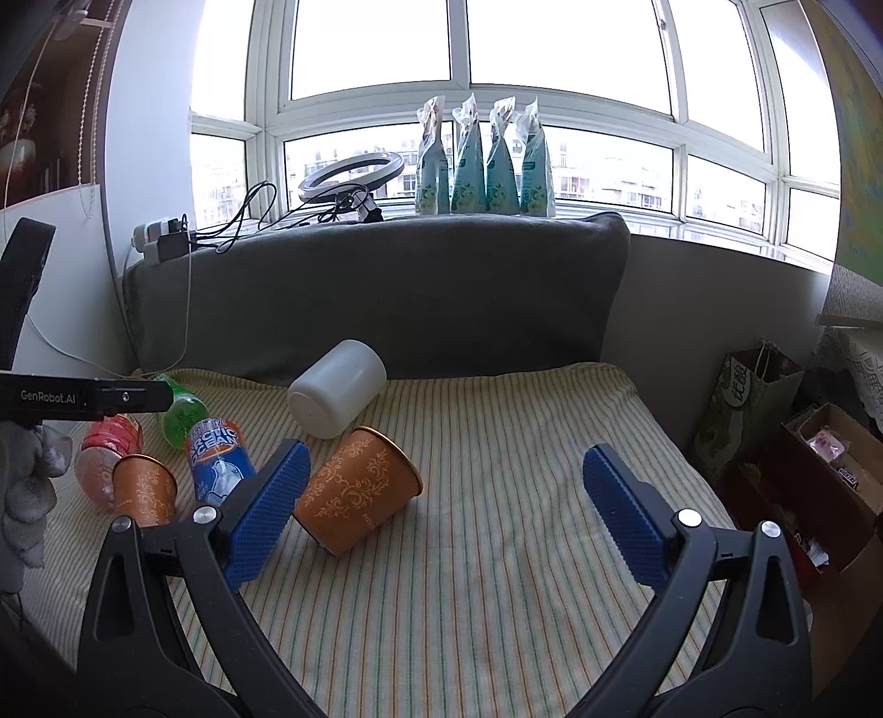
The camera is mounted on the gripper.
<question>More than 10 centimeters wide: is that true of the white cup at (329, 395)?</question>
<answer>No.</answer>
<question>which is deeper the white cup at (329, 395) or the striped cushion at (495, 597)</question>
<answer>The white cup.</answer>
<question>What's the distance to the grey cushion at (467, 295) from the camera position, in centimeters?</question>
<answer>42.5 centimeters.</answer>
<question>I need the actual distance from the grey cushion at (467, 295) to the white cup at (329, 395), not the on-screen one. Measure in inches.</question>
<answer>8.4 inches.</answer>
